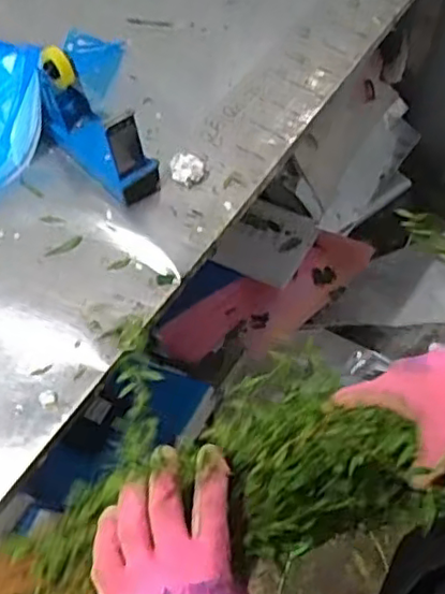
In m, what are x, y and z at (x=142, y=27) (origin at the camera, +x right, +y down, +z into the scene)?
(-0.124, -0.415, 1.033)

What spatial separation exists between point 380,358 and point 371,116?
583 mm

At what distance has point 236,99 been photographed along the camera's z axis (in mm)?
964

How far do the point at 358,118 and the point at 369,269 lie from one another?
0.360m

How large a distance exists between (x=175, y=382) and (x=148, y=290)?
53.5 cm

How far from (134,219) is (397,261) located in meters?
0.958

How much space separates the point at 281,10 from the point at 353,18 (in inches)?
4.93

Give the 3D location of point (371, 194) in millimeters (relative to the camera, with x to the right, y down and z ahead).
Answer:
(375, -257, 1694)

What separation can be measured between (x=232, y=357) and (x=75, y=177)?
629 mm

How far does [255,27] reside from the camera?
1024mm

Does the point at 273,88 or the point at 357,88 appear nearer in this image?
the point at 273,88

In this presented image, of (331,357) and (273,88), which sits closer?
(273,88)

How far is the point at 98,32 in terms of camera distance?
108.6 centimetres

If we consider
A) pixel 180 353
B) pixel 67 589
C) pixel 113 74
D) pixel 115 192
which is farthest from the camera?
pixel 180 353

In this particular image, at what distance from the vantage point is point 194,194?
0.893 meters

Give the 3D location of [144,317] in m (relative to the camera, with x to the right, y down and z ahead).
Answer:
(-0.092, 0.024, 0.802)

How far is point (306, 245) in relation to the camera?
1.505m

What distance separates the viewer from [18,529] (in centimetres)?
107.7

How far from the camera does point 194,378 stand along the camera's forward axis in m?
1.353

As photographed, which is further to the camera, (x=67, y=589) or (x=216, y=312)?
(x=216, y=312)

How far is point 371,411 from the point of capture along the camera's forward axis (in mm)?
483

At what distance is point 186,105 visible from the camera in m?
0.960

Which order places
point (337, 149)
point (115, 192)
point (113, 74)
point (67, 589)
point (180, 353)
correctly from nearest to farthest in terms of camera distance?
point (67, 589) → point (115, 192) → point (113, 74) → point (180, 353) → point (337, 149)
